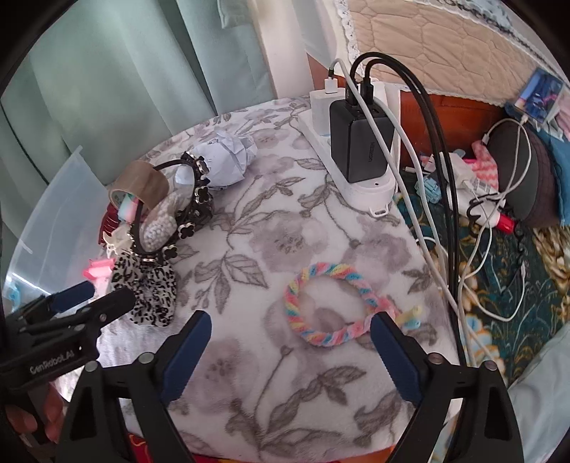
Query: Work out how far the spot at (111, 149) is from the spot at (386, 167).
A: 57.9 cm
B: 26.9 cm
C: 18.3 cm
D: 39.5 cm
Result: A: 57.9 cm
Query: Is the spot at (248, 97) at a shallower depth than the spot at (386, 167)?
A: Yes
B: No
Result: B: No
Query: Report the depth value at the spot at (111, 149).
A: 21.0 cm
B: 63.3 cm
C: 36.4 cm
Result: C: 36.4 cm
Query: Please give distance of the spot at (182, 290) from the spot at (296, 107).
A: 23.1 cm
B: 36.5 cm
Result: B: 36.5 cm
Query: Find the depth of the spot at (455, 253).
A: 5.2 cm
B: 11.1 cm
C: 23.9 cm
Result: B: 11.1 cm
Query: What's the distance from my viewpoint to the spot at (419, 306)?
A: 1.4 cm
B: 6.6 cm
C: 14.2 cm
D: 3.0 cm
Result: C: 14.2 cm
